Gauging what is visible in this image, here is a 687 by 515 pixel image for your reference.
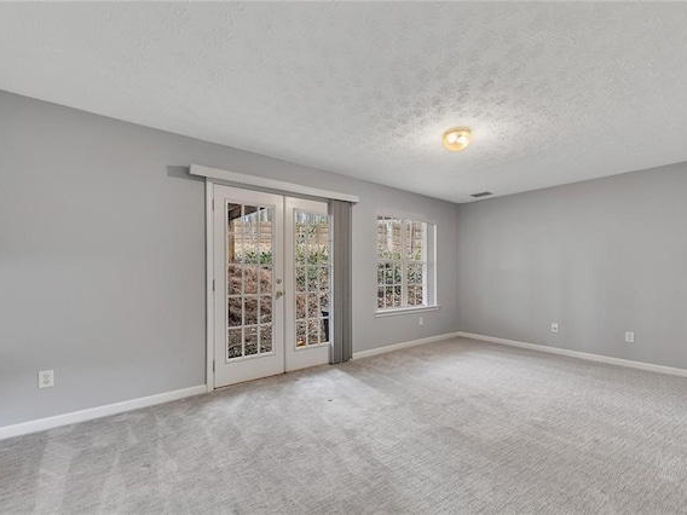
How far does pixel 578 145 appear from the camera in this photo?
10.8 ft

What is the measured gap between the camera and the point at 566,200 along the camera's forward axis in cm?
471

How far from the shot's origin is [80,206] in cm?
274

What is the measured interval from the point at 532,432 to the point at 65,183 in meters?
4.11

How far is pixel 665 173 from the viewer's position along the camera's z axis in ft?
12.7

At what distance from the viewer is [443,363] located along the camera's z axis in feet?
14.0

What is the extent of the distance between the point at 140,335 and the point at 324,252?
7.17 ft

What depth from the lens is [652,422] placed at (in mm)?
2577

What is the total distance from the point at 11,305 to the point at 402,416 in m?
3.07

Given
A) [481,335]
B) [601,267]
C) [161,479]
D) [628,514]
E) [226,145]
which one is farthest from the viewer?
[481,335]

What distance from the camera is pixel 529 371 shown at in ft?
12.8

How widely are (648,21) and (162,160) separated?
359 cm

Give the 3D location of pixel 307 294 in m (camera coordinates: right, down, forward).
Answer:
(-0.44, 0.46, 4.12)

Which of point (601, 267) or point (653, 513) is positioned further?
point (601, 267)

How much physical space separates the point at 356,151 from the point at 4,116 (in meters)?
2.84

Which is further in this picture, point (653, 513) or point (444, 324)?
point (444, 324)

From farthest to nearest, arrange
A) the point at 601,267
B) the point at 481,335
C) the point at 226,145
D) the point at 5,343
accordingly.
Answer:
the point at 481,335 > the point at 601,267 > the point at 226,145 > the point at 5,343

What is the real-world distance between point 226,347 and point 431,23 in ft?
10.5

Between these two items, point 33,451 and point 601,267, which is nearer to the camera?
point 33,451

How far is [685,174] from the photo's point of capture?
12.3 feet

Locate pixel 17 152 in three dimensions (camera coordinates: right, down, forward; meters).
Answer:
(-2.42, -0.78, 2.53)

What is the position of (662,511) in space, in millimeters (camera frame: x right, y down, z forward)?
(1623, 1294, 1624)

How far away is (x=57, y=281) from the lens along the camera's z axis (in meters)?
2.63
